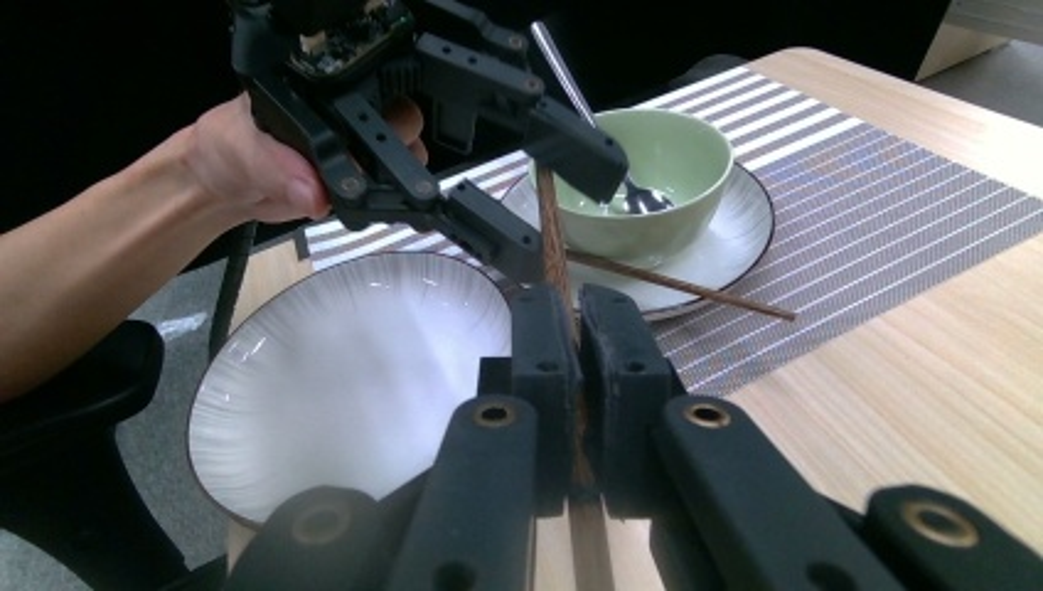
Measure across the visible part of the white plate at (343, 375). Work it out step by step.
Physical size ≈ 17.8 cm
Edge pixels: (202, 482), (495, 286)
Size in pixels = √((495 - 202)² + (482 - 286)²) = 353 px
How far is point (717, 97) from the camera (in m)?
0.50
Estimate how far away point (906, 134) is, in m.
0.41
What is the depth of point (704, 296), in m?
0.29
